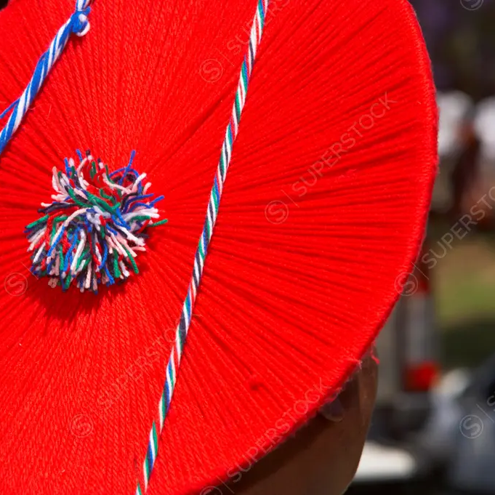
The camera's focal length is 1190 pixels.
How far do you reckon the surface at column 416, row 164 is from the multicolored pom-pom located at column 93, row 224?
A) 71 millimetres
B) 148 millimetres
B)
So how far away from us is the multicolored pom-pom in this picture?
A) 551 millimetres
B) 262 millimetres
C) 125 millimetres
A)
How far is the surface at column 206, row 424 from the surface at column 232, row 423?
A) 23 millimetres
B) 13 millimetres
B)
